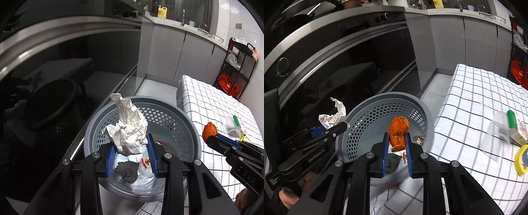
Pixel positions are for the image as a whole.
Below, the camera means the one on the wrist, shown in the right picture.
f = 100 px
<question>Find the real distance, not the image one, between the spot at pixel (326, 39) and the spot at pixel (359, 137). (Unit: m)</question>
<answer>0.363</answer>
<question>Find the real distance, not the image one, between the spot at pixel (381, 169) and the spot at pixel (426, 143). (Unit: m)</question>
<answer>0.131</answer>
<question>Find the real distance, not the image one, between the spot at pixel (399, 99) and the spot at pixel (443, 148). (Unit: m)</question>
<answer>0.191</answer>
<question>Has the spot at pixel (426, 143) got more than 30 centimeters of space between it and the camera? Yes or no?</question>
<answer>No.</answer>
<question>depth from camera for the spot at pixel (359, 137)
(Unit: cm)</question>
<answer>34.3</answer>
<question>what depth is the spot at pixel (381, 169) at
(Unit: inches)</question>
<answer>2.6</answer>
